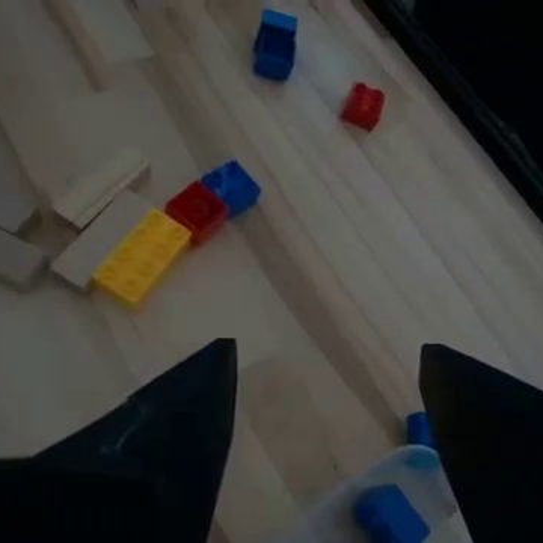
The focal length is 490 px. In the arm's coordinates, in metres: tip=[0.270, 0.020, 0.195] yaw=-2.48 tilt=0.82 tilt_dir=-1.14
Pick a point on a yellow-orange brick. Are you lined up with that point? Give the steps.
Yellow-orange brick: at (141, 258)
Going straight down, the gripper lands at: (219, 447)
Error right in the picture ≈ -0.059 m
Error up in the picture ≈ 0.111 m
Picture right, in the arm's axes = (cos(yaw), sin(yaw)) = (cos(-2.48), sin(-2.48)) = (-0.789, -0.614)
Picture up, in the arm's axes = (-sin(yaw), cos(yaw)) = (0.614, -0.789)
Move = error right × picture right + error up × picture up = -0.059 × (-0.789, -0.614) + 0.111 × (0.614, -0.789) = (0.115, -0.051) m
New position = tip + move = (0.270, 0.020) + (0.115, -0.051) = (0.385, -0.031) m
Length of the move = √(0.115² + (-0.051)²) = 0.126 m
Lined up (within 0.02 m)? 0.126 ≥ 0.02, so no
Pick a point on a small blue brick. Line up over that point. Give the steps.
Small blue brick: at (231, 183)
Going straight down, the gripper lands at: (219, 447)
Error right in the picture ≈ -0.005 m (measured parallel to the ground, though from here the point appears right of the landing spot)
Error up in the picture ≈ 0.180 m
Picture right, in the arm's axes = (cos(yaw), sin(yaw)) = (cos(-2.48), sin(-2.48)) = (-0.789, -0.614)
Picture up, in the arm's axes = (-sin(yaw), cos(yaw)) = (0.614, -0.789)
Move = error right × picture right + error up × picture up = -0.005 × (-0.789, -0.614) + 0.180 × (0.614, -0.789) = (0.114, -0.139) m
New position = tip + move = (0.270, 0.020) + (0.114, -0.139) = (0.384, -0.119) m
Length of the move = √(0.114² + (-0.139)²) = 0.180 m
Lined up to begin with (within 0.02 m)? 0.180 ≥ 0.02, so no
